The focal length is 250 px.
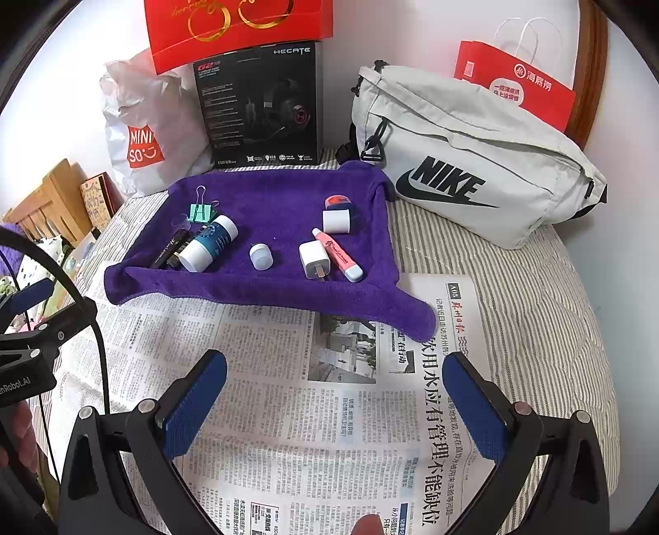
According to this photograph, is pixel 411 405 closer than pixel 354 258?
Yes

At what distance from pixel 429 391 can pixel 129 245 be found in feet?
1.520

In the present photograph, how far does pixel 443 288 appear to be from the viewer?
0.256 m

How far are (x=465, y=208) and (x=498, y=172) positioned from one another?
70 mm

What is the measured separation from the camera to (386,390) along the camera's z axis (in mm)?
199

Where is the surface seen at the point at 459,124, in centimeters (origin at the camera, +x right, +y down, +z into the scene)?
(16.4, -20.7, 26.1)

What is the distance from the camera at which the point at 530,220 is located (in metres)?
0.247

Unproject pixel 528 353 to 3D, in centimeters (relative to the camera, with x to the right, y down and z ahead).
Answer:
(21.4, 8.2, 21.2)

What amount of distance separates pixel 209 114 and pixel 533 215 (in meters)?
0.523

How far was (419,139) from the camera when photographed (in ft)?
0.904

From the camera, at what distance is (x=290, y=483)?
14.7 centimetres

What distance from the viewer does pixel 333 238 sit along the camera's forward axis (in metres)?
0.301

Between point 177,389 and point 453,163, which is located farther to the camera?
point 453,163

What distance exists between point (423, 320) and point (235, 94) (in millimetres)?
427

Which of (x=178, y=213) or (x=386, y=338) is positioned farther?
(x=178, y=213)

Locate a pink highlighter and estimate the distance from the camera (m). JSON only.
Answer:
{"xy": [337, 254], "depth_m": 0.272}

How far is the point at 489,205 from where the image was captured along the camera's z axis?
268 mm

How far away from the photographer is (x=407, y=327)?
223 millimetres
